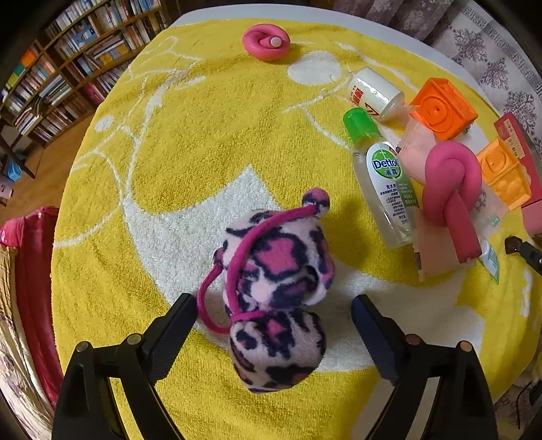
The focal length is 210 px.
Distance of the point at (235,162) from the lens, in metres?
0.133 m

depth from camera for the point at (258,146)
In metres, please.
0.136 m

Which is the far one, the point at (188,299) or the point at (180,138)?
the point at (180,138)

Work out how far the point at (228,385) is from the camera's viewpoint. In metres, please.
0.107 m

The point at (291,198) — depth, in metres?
0.128 m

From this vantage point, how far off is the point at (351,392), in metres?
0.106 m

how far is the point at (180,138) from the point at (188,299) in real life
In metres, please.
0.120 m

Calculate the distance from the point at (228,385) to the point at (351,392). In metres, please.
0.084 m

